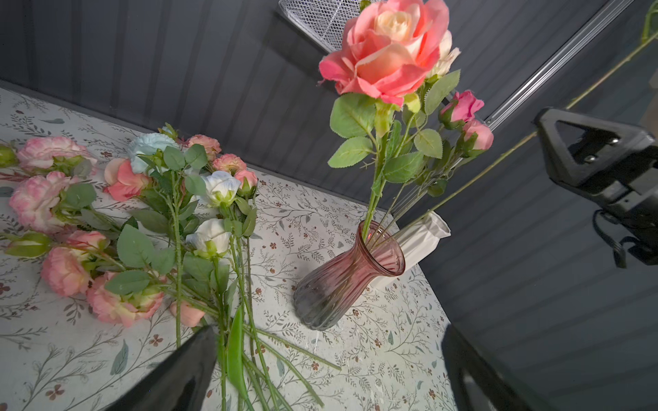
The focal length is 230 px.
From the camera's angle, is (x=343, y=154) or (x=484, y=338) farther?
(x=484, y=338)

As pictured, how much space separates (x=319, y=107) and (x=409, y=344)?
0.621 meters

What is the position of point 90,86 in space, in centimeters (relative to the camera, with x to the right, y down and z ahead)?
(-47.8, -22.3, 46.0)

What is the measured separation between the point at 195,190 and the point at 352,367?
0.425m

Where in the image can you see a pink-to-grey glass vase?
[341,281]

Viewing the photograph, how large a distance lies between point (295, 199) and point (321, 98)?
27.0 cm

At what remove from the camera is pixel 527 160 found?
72.7cm

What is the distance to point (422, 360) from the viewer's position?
0.569 meters

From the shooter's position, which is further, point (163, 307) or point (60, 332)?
point (163, 307)

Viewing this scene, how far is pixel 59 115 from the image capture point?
417 mm

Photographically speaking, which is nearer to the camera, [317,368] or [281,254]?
[317,368]

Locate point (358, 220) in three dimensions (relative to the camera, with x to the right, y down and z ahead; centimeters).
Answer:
(10.2, 4.9, 81.2)

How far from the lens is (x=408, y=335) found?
1.959ft

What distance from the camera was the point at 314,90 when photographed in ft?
1.939

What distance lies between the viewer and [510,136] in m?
0.781

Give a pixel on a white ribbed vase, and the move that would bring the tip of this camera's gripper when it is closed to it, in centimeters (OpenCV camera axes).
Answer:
[427,235], offset (22.6, 1.2, 43.8)

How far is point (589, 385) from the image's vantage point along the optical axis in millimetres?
546

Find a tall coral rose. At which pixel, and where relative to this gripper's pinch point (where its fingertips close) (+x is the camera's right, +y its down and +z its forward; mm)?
[387, 50], offset (36, -139, 46)

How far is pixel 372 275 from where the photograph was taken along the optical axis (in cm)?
36.0

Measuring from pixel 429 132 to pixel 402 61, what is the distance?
221 mm
